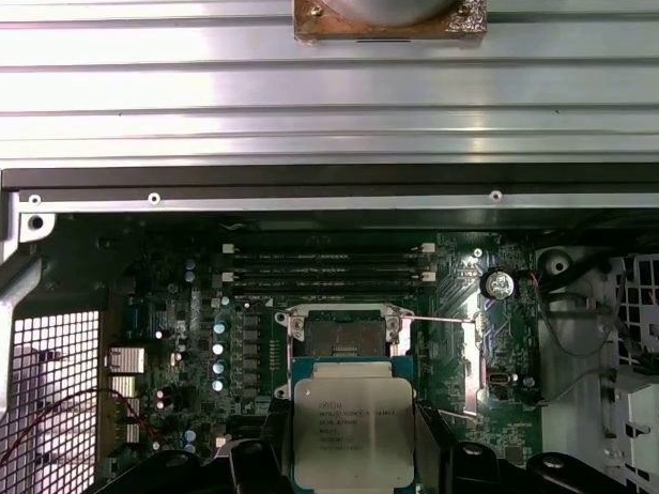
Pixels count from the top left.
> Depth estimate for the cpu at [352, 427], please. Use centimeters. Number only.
14.7
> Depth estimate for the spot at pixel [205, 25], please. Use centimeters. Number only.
35.7
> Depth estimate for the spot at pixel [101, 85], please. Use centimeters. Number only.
35.4
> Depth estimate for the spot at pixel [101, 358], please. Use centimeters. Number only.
28.0
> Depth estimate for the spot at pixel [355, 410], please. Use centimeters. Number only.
14.7
